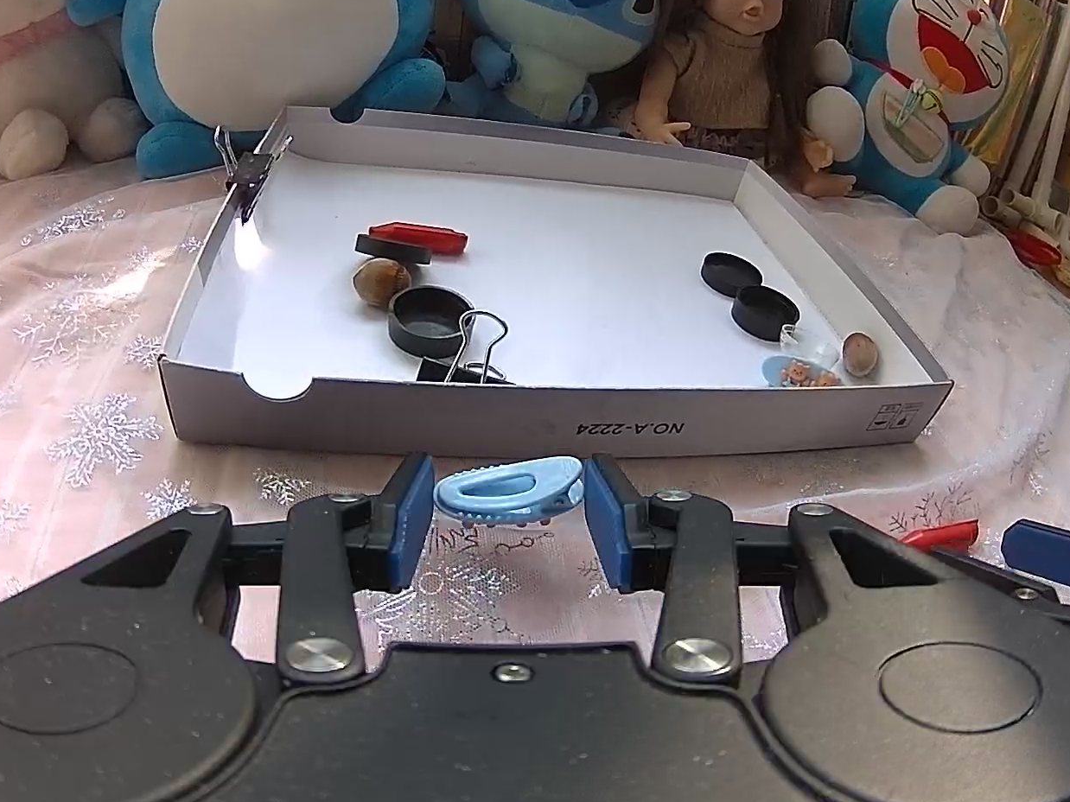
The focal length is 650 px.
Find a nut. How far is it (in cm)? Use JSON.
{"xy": [378, 280], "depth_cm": 24.9}
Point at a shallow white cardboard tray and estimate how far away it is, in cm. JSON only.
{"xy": [590, 233], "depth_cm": 34.0}
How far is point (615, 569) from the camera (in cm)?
9.9
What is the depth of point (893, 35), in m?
0.447
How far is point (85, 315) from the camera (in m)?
0.223
